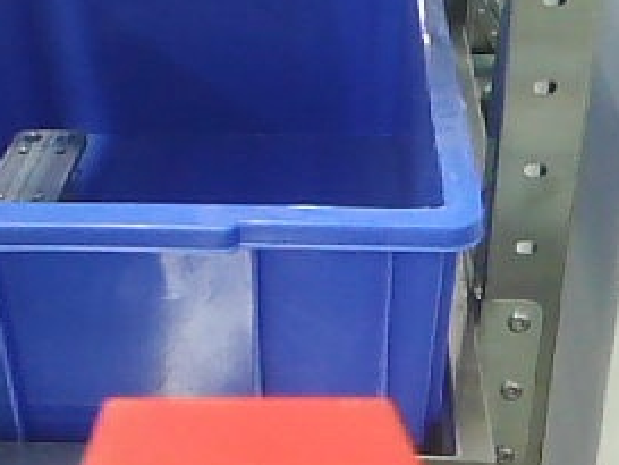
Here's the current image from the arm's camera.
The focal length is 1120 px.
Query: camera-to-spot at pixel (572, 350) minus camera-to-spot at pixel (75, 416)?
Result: 28.0 cm
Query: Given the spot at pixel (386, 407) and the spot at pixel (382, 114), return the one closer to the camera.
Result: the spot at pixel (386, 407)
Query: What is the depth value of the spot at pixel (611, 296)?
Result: 78.7 cm
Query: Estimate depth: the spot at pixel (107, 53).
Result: 93.9 cm
